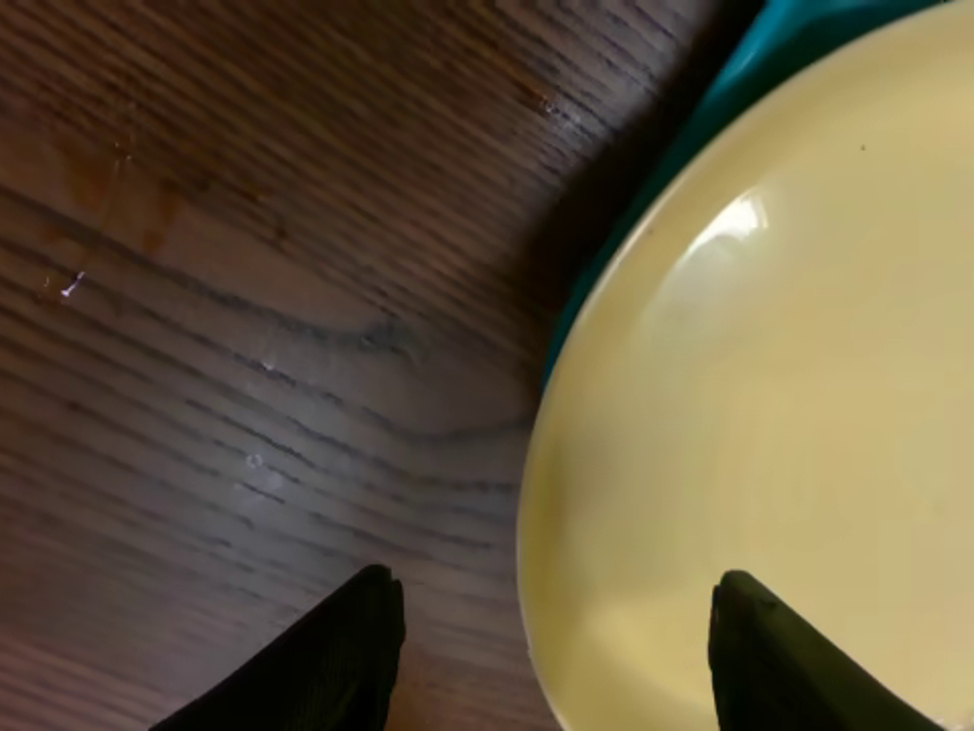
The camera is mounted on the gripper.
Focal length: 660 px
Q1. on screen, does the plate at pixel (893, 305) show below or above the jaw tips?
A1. above

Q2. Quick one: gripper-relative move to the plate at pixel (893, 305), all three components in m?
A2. right by 0.070 meters, up by 0.024 meters and forward by 0.056 meters

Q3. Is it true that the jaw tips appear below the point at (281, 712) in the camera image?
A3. no

